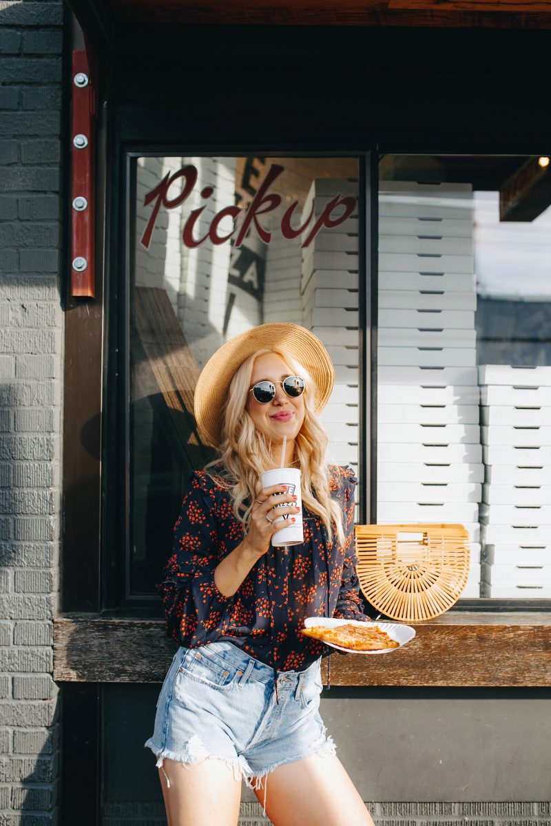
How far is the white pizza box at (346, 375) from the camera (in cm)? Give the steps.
Opposite edges: (335, 374), (358, 374)
True size ≈ 11.0 cm
Apparent size = 358 − 335 = 23 px
Focal length ≈ 680 px
Distance = focal length × true size / apparent size = 680 × 11.0 / 23 = 325.2 cm
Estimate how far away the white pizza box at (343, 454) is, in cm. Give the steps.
Opposite edges: (328, 452), (358, 452)
True size ≈ 13.4 cm
Apparent size = 358 − 328 = 30 px
Distance = focal length × true size / apparent size = 680 × 13.4 / 30 = 303.7 cm
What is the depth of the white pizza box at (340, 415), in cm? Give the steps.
Opposite edges: (321, 414), (358, 414)
True size ≈ 17.2 cm
Apparent size = 358 − 321 = 37 px
Distance = focal length × true size / apparent size = 680 × 17.2 / 37 = 316.1 cm
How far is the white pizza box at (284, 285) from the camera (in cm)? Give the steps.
Opposite edges: (264, 287), (300, 287)
True size ≈ 16.8 cm
Apparent size = 300 − 264 = 36 px
Distance = focal length × true size / apparent size = 680 × 16.8 / 36 = 317.3 cm
